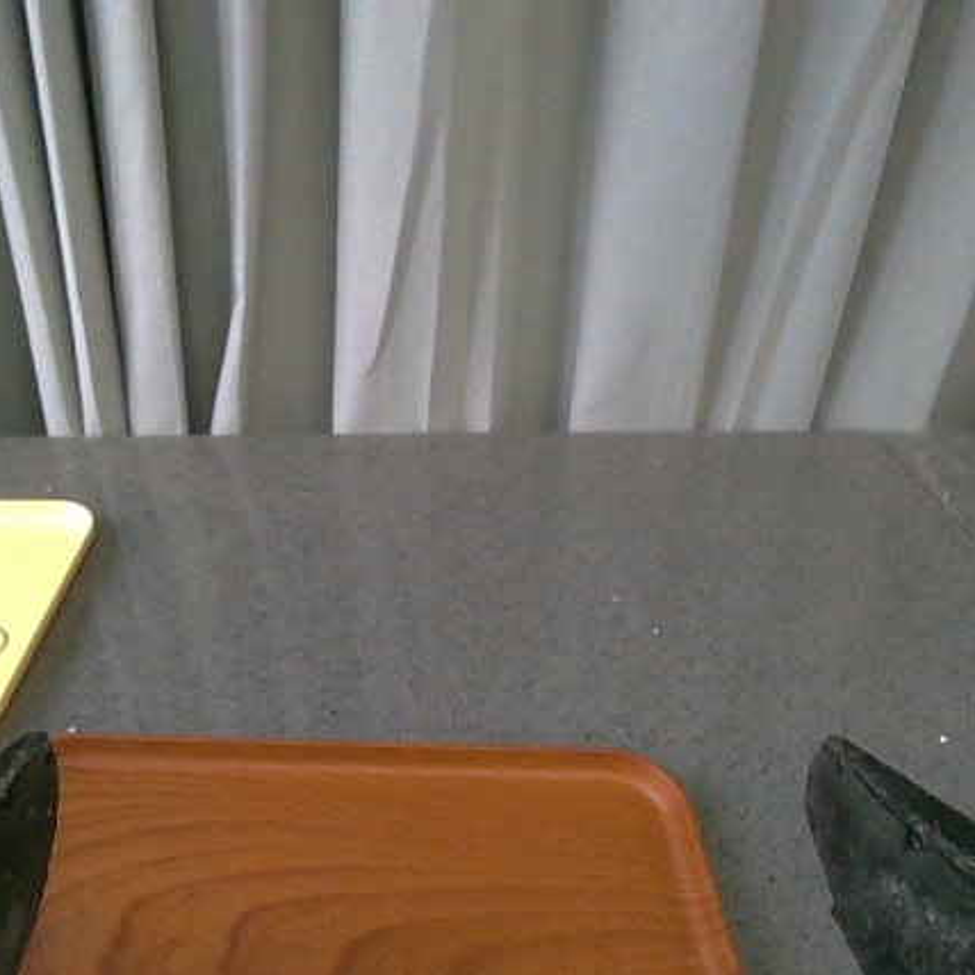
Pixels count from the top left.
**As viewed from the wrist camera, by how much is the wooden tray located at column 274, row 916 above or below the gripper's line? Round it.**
About 9 inches down.

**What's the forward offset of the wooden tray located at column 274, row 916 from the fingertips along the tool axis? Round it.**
Approximately 6 inches.

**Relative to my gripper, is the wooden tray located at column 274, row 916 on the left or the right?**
Pretty sure it's left.

